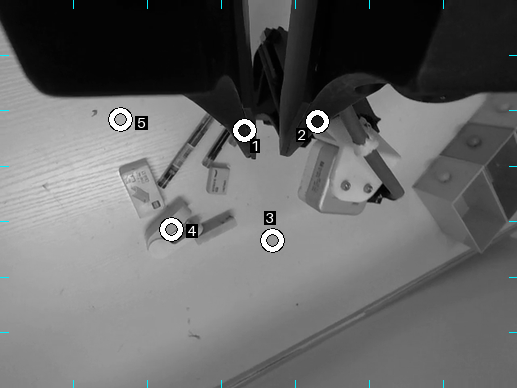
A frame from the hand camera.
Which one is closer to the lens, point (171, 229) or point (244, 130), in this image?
Point (244, 130)
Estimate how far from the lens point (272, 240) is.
About 452 millimetres
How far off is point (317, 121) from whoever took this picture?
About 100 millimetres
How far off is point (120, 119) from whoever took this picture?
About 323 millimetres
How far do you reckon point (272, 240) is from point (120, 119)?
About 251 millimetres
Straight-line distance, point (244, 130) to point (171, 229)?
About 275 millimetres
